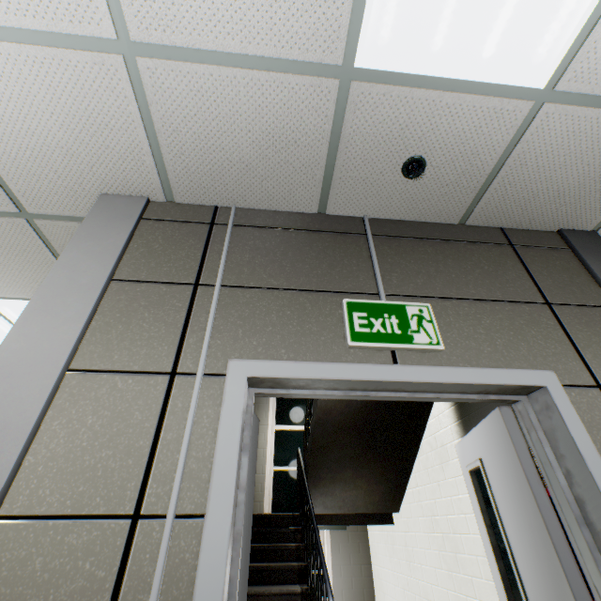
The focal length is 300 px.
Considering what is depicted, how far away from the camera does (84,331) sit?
1351 millimetres

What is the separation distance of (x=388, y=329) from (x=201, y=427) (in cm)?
96

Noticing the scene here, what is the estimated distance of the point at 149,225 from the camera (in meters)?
1.83

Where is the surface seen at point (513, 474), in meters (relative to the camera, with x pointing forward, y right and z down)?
(1.52, 1.07, 0.88)

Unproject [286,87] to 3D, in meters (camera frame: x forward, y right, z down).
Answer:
(1.47, -0.07, -1.04)

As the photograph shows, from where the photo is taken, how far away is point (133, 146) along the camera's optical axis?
169cm

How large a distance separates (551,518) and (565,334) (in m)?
0.90

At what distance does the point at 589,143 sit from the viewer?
5.55 ft

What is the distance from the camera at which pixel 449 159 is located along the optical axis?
5.77 ft

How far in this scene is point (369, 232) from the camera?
1.96 m

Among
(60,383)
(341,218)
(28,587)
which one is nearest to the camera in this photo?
(28,587)

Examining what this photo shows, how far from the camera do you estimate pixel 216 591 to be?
0.89 m

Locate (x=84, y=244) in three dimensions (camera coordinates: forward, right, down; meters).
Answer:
(1.65, -1.18, -0.31)

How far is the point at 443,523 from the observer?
3508 mm

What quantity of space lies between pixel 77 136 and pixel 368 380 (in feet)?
6.54

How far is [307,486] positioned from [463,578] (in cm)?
184

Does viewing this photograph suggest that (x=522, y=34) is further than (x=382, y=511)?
No

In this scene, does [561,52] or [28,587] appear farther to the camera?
[561,52]

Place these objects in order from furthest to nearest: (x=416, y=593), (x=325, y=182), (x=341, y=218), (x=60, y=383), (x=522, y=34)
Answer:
(x=416, y=593), (x=341, y=218), (x=325, y=182), (x=522, y=34), (x=60, y=383)

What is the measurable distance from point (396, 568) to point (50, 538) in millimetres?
5553

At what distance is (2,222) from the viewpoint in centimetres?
209

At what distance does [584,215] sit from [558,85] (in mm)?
1048

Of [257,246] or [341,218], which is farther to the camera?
[341,218]
